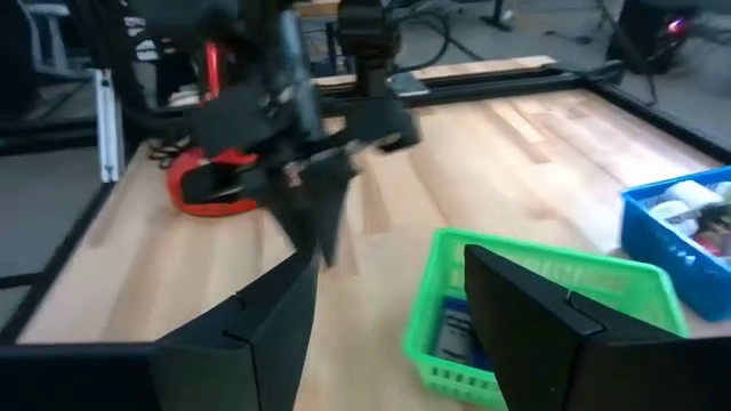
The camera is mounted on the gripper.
Is the blue tray @ (653, 244) farther from the left or right edge of the photo? -> Left
Swinging the camera to the left, is the blue tray @ (653, 244) lost from view later or earlier than the middle of the current shot? -> Earlier
